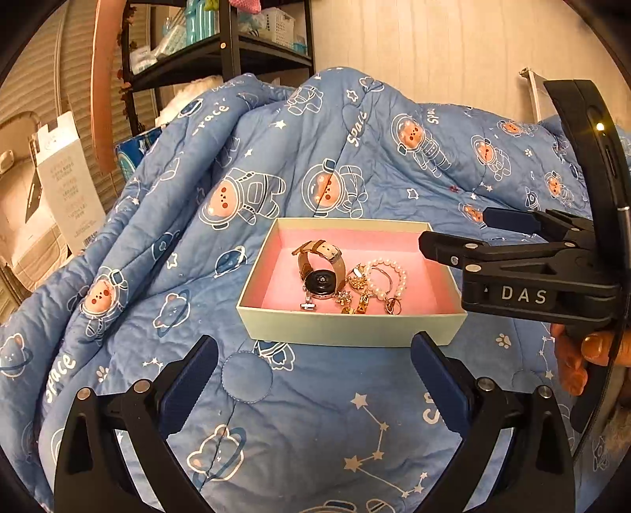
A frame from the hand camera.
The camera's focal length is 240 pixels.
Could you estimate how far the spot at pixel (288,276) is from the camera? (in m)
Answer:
0.292 metres
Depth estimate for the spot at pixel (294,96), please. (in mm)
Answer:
291 millimetres
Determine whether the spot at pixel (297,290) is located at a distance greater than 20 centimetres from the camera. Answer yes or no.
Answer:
yes
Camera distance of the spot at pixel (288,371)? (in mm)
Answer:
200 millimetres
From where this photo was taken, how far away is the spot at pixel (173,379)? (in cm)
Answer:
6.9 centimetres
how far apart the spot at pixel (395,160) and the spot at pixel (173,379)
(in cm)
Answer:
42.4 centimetres
